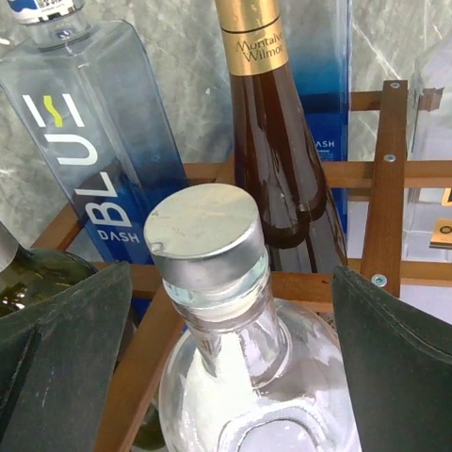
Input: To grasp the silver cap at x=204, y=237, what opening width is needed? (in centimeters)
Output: about 3.0 cm
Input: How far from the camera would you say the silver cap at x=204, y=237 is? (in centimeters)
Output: about 10.8 cm
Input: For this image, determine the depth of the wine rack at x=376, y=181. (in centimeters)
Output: about 26.0 cm
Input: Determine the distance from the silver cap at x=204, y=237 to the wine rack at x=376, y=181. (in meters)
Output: about 0.182 m
